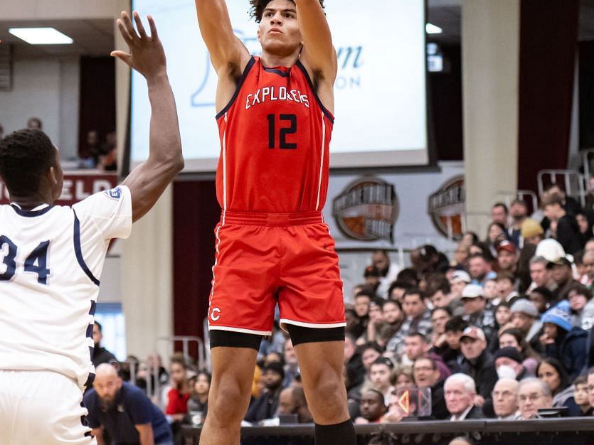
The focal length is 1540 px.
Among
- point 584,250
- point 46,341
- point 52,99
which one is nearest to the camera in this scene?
point 46,341

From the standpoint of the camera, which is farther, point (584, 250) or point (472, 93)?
point (472, 93)

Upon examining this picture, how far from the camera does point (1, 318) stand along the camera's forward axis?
4640mm

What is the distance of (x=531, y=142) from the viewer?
2162cm

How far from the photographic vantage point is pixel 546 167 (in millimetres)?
21613

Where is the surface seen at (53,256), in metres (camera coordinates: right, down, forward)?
(-0.74, 0.11, 4.70)

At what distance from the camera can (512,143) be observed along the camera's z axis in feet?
71.2

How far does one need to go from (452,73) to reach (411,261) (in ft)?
24.3

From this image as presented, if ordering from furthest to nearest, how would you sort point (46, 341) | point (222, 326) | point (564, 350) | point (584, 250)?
point (584, 250), point (564, 350), point (222, 326), point (46, 341)

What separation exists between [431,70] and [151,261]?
608 cm

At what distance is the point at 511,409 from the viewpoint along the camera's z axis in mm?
10819

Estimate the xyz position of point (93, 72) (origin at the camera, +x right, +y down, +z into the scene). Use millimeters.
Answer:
(-3633, -2687, 27458)

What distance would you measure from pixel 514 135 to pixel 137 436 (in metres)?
9.82

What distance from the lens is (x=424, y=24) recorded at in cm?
2000

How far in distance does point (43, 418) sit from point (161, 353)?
19.4m

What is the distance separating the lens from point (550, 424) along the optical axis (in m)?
9.81

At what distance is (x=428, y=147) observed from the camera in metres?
19.8

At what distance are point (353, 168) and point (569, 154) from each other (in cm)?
465

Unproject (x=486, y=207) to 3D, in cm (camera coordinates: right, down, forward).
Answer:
(265, -20, 2170)

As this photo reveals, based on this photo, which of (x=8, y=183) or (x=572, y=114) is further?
(x=572, y=114)

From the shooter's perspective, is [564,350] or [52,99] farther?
[52,99]

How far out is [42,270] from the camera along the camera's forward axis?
15.3 ft

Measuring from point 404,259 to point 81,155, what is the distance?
661 centimetres
